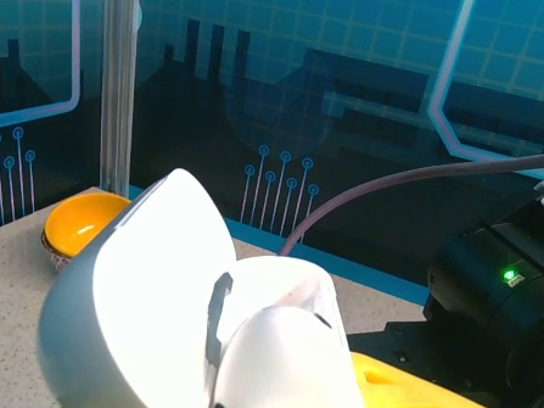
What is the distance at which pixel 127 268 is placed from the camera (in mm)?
64

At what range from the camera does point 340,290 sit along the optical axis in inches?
25.94

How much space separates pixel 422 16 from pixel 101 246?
634 mm

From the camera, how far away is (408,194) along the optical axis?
68.9cm

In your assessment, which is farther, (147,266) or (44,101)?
(44,101)

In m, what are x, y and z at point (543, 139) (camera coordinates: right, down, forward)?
(0.344, -0.082, 0.602)

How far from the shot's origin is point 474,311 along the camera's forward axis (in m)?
0.212

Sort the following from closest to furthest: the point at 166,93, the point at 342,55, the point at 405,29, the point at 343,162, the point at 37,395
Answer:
1. the point at 37,395
2. the point at 405,29
3. the point at 342,55
4. the point at 343,162
5. the point at 166,93

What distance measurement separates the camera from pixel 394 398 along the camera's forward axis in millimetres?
78

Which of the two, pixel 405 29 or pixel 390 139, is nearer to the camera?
pixel 405 29

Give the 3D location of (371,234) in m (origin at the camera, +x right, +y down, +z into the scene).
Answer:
(0.153, 0.047, 0.731)

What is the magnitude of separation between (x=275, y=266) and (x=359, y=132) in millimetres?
614

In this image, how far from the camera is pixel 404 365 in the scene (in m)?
0.218

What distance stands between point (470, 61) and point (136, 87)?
0.520 metres

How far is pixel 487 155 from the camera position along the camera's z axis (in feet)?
2.074

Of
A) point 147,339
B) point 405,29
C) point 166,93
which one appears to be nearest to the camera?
point 147,339

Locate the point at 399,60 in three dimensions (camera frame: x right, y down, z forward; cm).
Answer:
(17.0, -19.1, 63.4)

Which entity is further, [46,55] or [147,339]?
[46,55]

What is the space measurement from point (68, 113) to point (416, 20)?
0.527 metres

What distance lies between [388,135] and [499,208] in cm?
45.2

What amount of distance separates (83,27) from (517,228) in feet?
2.250

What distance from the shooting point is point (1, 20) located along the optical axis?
0.583 metres

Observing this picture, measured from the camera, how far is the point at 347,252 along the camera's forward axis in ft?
2.481
